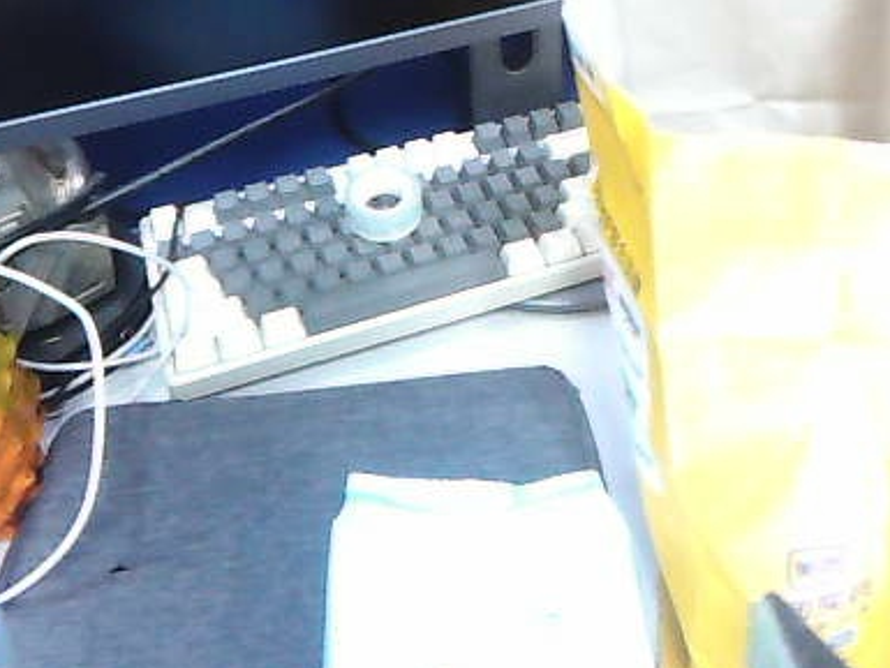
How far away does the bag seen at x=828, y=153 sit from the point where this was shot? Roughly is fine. 26 cm.
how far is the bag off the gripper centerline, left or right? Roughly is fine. 10 cm right.
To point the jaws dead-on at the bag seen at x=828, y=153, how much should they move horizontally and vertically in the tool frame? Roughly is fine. 10 cm right; 4 cm down.
